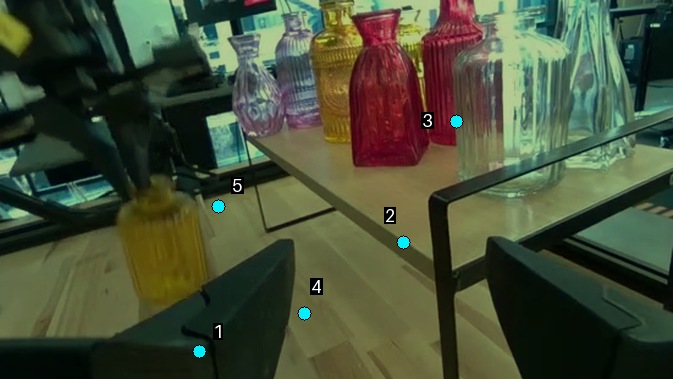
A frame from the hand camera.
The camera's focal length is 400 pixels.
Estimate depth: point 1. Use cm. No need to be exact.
Looking through the camera, point 1 is about 6 centimetres away.
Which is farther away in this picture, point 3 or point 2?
In this photo, of point 3 and point 2, the more distant one is point 3.
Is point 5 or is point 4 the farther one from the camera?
Measured from the camera, the farther of point 5 and point 4 is point 5.
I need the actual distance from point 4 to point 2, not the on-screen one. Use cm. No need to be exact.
The distance from point 4 to point 2 is 22 centimetres.
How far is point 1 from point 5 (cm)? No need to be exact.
Going straight from point 1 to point 5 covers 66 centimetres.
